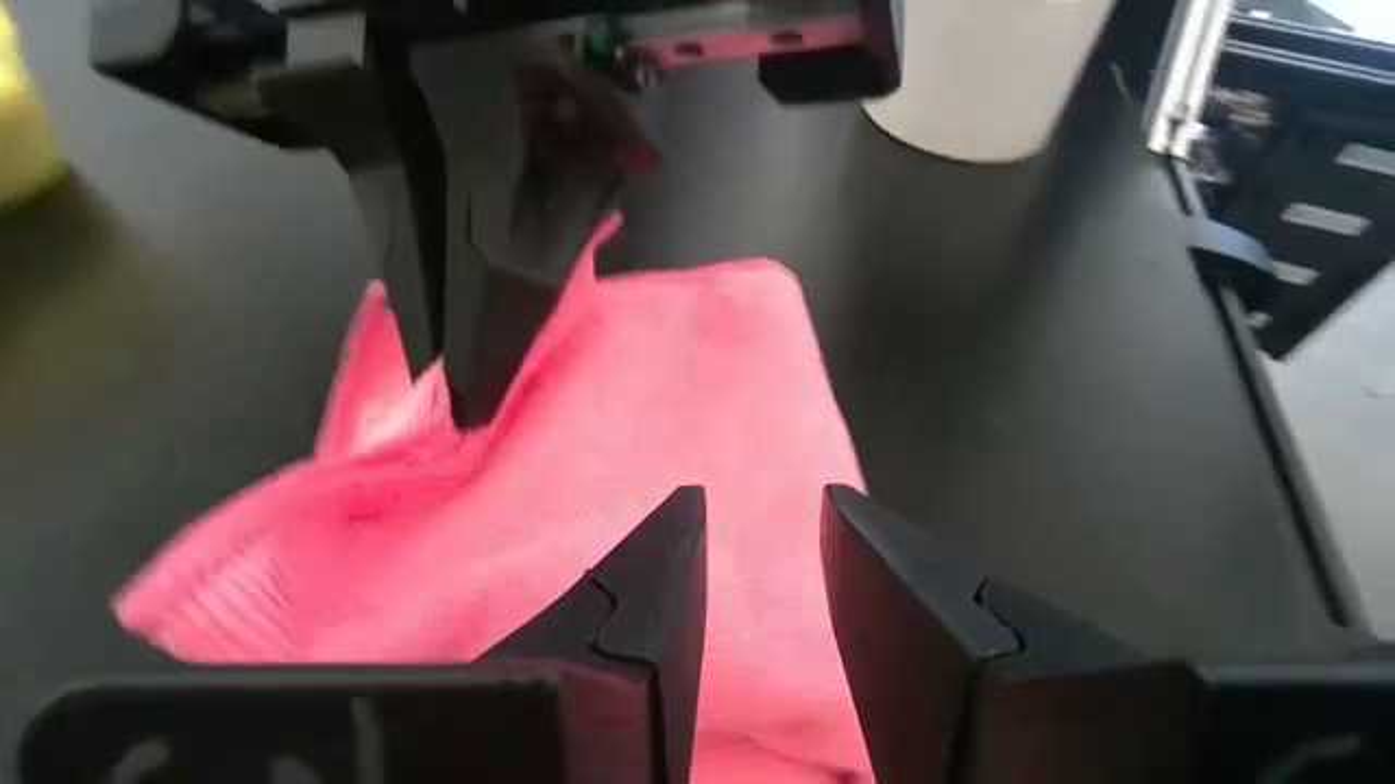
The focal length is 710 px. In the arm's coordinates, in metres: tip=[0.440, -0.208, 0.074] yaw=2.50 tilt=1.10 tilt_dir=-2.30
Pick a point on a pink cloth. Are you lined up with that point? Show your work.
Pink cloth: at (404, 545)
Going straight down, the gripper lands at: (728, 624)
Gap right in the picture ≈ -0.065 m
Gap up in the picture ≈ 0.013 m
Picture right, in the arm's axes = (cos(yaw), sin(yaw)) = (cos(2.50), sin(2.50)) = (-0.801, 0.598)
Picture up, in the arm's axes = (-sin(yaw), cos(yaw)) = (-0.598, -0.801)
Move = gap right × picture right + gap up × picture up = -0.065 × (-0.801, 0.598) + 0.013 × (-0.598, -0.801) = (0.044, -0.049) m
Goal = tip + move = (0.440, -0.208) + (0.044, -0.049) = (0.484, -0.257) m
Distance to move = √(0.044² + (-0.049)²) = 0.066 m
Lined up (within 0.02 m)? 0.066 ≥ 0.02, so no
